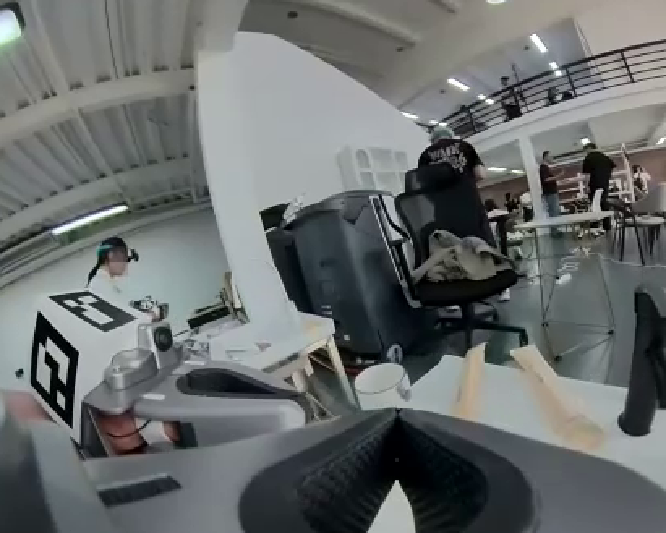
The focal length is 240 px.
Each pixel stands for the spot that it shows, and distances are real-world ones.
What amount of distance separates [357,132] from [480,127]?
402.9 centimetres

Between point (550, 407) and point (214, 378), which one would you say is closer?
point (214, 378)

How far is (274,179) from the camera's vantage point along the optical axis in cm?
248.4

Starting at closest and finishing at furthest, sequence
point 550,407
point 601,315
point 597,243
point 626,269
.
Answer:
point 550,407
point 601,315
point 626,269
point 597,243

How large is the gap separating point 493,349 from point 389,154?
2685 millimetres

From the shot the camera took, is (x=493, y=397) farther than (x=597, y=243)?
No

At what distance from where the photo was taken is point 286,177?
8.351 feet

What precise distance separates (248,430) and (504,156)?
6.571 m

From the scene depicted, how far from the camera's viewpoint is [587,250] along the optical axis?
2.070m

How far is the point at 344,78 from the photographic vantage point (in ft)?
9.779

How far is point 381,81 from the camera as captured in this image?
5393 mm

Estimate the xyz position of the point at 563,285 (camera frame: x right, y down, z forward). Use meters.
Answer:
(1.900, 0.121, 1.466)

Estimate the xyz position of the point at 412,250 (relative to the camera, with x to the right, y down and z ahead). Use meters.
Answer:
(0.490, -0.109, 1.480)

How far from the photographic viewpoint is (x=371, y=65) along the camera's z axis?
192.58 inches

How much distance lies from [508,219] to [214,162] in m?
1.676

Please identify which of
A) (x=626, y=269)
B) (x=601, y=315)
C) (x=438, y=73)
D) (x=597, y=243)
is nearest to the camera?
(x=601, y=315)

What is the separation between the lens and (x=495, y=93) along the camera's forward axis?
13.808ft

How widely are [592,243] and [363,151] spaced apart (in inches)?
136.29

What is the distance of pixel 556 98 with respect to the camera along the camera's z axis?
320.0 cm

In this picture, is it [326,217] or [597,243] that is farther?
[597,243]

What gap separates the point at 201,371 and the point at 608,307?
6.512 ft

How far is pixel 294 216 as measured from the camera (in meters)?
1.430

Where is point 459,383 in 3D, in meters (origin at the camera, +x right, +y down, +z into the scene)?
(0.209, 0.201, 0.350)
